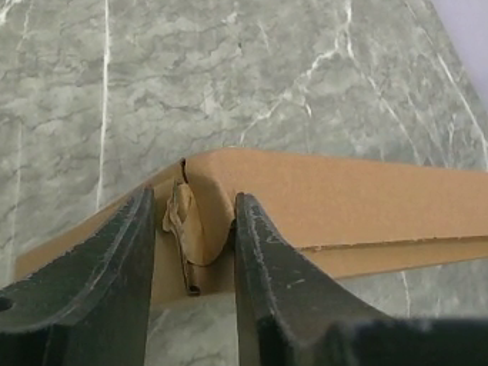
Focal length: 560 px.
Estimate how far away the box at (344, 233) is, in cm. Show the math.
Actual size ≈ 3.8 cm
Edge pixels: (334, 158), (350, 277)
Apparent size = √((350 − 334)² + (277 − 158)²) = 120 px
Distance from the camera = focal length × actual size ÷ apparent size = 560 × 3.8 ÷ 120 = 17.7 cm
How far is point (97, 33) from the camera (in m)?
0.316
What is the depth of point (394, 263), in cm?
18.7
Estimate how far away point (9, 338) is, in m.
0.048
